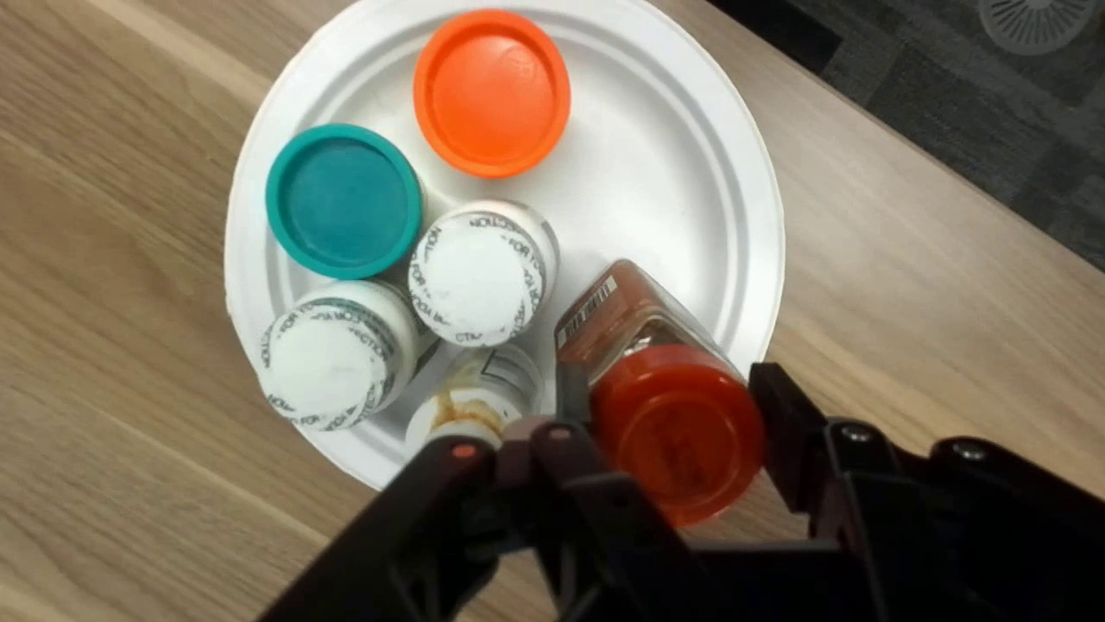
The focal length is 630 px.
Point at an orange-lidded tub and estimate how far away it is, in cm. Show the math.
Location: (493, 93)
Endpoints: (412, 94), (571, 94)
Size in the image = 571 - 412 = 159 px
Physical size ≈ 4.9 cm
Distance = focal length × physical size / size in the image = 630 × 4.9 / 159 = 19.4 cm
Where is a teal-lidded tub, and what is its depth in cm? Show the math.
Location: (344, 201)
Endpoints: (266, 202), (422, 202)
Size in the image = 422 - 266 = 156 px
Physical size ≈ 5.1 cm
Distance = focal length × physical size / size in the image = 630 × 5.1 / 156 = 20.6 cm
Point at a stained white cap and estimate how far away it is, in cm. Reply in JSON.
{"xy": [479, 393], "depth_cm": 20.2}
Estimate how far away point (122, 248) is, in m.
0.268
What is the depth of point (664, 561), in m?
0.084
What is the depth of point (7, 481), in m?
0.288
